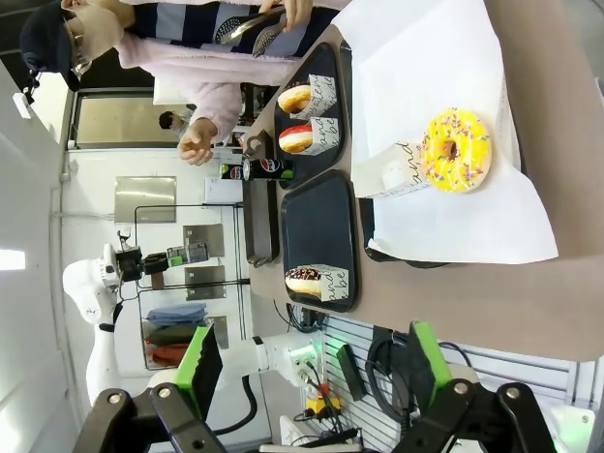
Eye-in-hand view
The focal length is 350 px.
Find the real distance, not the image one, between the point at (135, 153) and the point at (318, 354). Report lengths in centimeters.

Straight line: 343.7 cm.

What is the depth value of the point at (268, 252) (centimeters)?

Estimated at 103.8 cm.

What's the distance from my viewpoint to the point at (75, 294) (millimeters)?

Roughly 807 mm.

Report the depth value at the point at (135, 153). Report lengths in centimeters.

The depth is 361.8 cm.

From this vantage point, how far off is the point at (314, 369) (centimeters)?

Depth: 105.1 cm.

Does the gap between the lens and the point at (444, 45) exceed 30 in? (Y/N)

N

